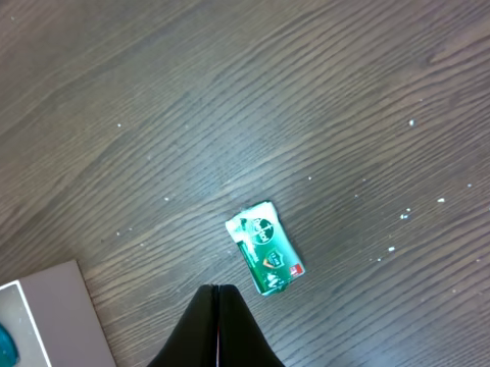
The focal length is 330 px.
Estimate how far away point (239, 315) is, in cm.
7.3
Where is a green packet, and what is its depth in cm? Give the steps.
Location: (254, 228)
Opposite edges: (246, 209), (285, 287)
Apparent span = √((285 - 246)² + (287 - 209)²) = 87 px
Actual span ≈ 9.4 cm
Distance = focal length · actual span / apparent span = 330 · 9.4 / 87 = 35.7 cm
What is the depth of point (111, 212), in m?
0.412
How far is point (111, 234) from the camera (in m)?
0.411
